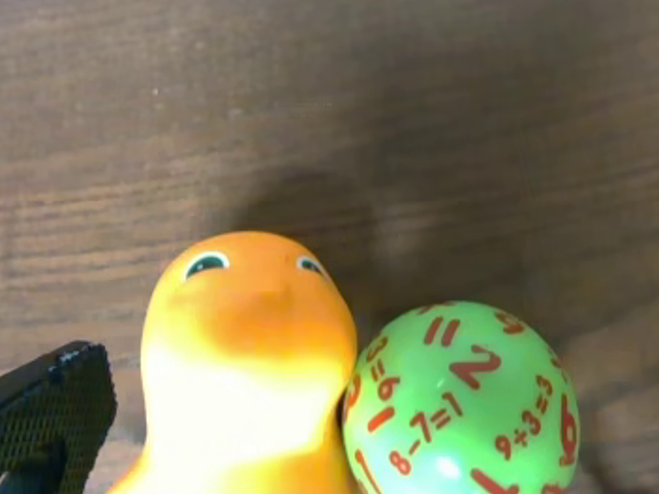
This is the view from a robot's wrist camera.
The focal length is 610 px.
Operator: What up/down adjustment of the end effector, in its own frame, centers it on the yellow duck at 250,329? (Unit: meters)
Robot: It's 0.028 m down.
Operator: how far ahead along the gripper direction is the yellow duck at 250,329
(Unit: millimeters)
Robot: That'd be 51 mm.
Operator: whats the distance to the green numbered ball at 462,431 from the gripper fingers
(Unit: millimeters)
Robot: It measures 58 mm.
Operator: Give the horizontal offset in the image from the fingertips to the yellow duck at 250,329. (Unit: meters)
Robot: Roughly 0.036 m to the left.
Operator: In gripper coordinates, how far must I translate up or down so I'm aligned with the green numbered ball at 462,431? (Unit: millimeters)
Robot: It's 44 mm down in the gripper's frame.
